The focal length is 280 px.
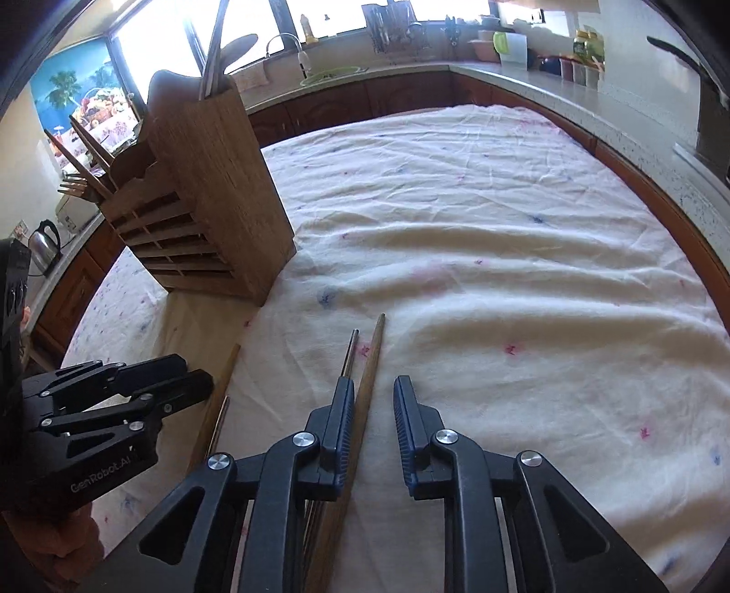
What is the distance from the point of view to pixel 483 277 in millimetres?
155

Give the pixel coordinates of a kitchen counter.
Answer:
(547, 77)

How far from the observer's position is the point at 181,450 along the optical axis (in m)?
0.124

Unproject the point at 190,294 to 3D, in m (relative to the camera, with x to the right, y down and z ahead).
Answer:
(-0.158, -0.017, 0.210)

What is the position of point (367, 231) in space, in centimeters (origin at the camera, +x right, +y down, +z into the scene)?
(-0.3, -6.1, 20.1)

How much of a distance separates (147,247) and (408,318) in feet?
0.681

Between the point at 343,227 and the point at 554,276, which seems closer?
the point at 554,276

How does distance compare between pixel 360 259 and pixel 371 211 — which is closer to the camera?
pixel 360 259

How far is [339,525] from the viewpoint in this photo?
0.093 meters

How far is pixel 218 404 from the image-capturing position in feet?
0.459

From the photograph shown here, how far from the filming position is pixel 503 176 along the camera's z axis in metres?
0.219

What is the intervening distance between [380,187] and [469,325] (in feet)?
0.545

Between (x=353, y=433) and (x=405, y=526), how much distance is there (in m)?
0.049

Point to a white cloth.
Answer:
[478, 236]

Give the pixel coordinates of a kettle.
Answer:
(44, 245)

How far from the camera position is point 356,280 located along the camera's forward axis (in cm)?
17.5

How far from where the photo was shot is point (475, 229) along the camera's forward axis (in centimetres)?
17.6

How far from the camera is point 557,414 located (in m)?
0.101

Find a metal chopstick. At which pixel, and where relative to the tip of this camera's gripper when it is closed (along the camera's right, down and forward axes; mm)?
(351, 351), offset (-11, -17, 16)

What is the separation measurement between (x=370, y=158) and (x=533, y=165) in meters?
0.182

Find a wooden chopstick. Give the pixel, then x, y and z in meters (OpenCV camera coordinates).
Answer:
[372, 365], at (0.001, 0.026, 0.137)

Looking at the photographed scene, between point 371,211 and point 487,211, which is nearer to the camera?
point 487,211
